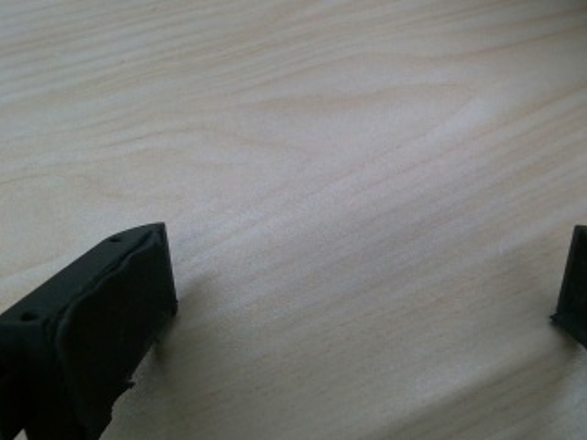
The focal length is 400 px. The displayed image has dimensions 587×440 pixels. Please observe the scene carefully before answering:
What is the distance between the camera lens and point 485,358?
88 mm

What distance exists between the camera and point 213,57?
0.450 feet

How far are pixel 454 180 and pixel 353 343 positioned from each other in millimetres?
53

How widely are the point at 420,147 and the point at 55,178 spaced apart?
0.106 meters

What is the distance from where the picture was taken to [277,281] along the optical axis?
101 mm

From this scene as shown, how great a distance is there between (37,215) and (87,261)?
0.183 feet

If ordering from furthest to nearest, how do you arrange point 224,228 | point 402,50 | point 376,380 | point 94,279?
point 402,50
point 224,228
point 376,380
point 94,279

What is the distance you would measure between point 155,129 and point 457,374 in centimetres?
10.9

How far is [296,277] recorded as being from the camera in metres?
0.101

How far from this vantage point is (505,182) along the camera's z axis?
0.107 meters

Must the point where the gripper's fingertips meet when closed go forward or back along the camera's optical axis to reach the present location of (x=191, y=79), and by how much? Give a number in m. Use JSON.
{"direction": "forward", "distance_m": 0.022}

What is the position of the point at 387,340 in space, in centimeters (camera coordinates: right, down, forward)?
(2.2, 2.8, 9.2)

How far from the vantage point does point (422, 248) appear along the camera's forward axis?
0.331 ft

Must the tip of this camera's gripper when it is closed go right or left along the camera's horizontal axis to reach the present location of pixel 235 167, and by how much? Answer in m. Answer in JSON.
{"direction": "left", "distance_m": 0.037}

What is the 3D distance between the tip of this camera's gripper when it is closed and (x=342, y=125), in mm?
37

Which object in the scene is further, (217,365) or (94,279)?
(217,365)

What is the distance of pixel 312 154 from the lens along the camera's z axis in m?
0.116

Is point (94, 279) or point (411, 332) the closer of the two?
point (94, 279)

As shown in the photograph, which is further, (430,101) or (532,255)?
(430,101)

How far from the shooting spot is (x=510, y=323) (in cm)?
9.1

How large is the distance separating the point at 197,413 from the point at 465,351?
0.204ft

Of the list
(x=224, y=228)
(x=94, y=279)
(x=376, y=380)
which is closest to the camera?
(x=94, y=279)

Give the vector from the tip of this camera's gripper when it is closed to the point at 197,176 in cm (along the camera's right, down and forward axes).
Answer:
(-4.7, -2.0, 0.5)

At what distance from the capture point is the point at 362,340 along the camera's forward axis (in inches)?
3.66

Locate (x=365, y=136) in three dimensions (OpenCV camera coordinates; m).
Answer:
(0.022, -0.025, 0.117)

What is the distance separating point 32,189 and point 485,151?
0.131 metres

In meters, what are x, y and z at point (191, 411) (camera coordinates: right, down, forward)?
(-0.022, 0.043, 0.090)
